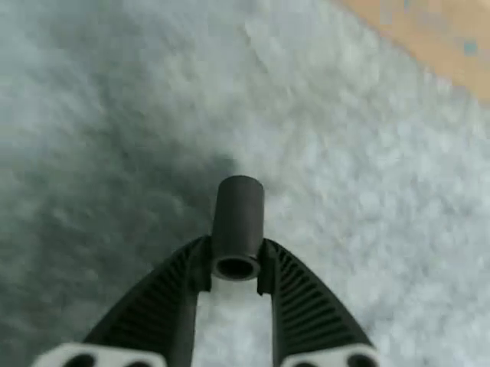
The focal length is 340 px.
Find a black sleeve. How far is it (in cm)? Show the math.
Pixel: (237, 221)
Edge pixels: (235, 280), (240, 175)
Size in pixels = √((240 − 235)² + (280 − 175)²) = 105 px
Actual size ≈ 3.9 cm
Depth = focal length × actual size ÷ size in pixels = 340 × 3.9 ÷ 105 = 12.6 cm
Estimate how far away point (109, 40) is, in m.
0.16
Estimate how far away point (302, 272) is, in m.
0.11
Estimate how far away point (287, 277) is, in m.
0.11
